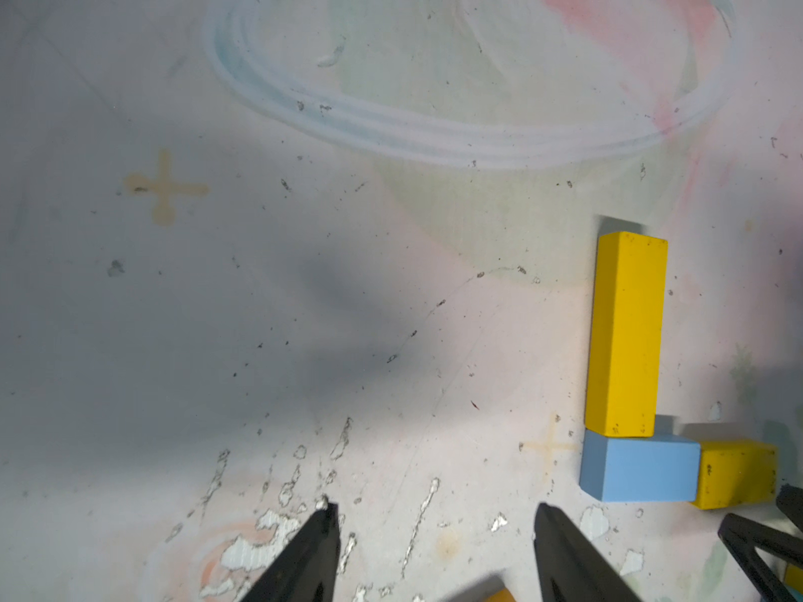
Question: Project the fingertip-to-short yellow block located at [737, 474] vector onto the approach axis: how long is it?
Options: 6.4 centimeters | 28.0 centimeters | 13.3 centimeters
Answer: 6.4 centimeters

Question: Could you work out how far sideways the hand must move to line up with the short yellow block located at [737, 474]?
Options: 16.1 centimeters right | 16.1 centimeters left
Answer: 16.1 centimeters right

